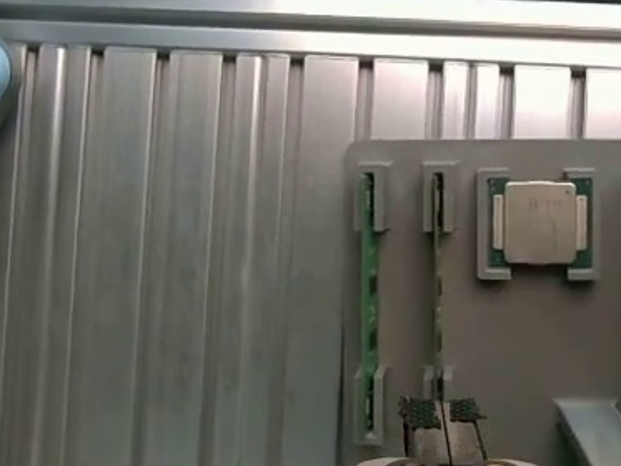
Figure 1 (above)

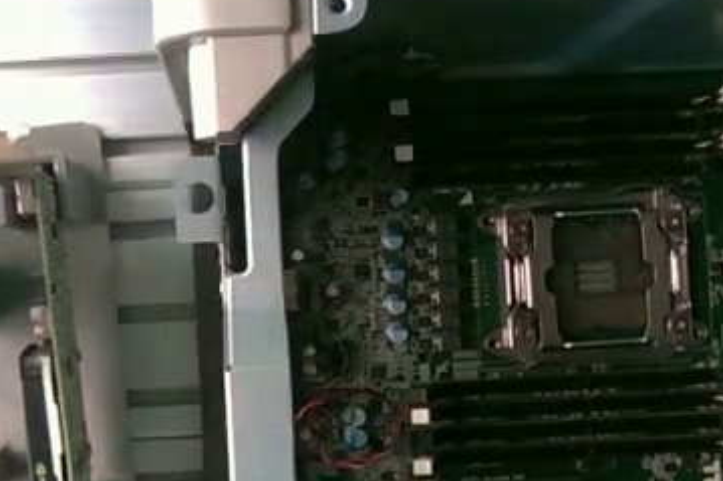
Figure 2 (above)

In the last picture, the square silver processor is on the right.
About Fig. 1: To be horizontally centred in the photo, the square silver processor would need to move left.
